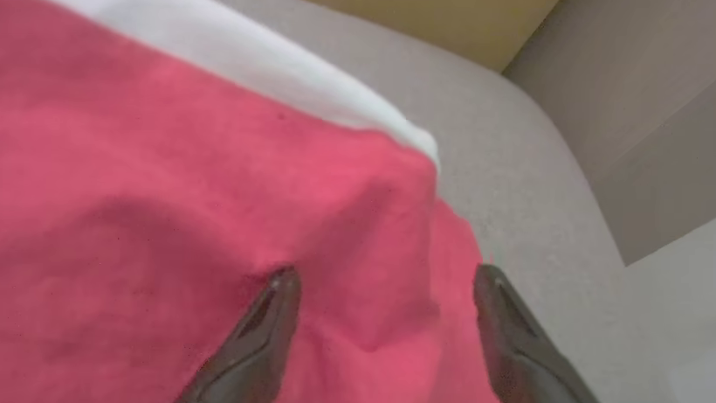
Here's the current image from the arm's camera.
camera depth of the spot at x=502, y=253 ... 253 millimetres
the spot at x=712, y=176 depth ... 419 millimetres
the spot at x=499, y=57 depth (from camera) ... 500 millimetres
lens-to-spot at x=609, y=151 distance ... 409 millimetres
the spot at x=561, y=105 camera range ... 460 millimetres
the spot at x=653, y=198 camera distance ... 439 millimetres
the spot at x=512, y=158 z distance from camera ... 328 millimetres
